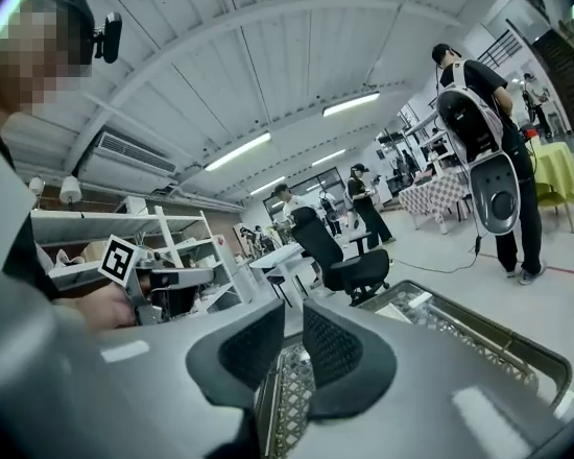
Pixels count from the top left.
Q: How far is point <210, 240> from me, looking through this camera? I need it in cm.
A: 255.0
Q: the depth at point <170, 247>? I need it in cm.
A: 164.7
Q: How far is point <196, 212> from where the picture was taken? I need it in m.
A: 3.605
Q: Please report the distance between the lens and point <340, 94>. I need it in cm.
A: 223.8
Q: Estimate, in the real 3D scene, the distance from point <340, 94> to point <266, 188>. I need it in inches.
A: 122.0
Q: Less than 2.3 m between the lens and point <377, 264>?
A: Yes.
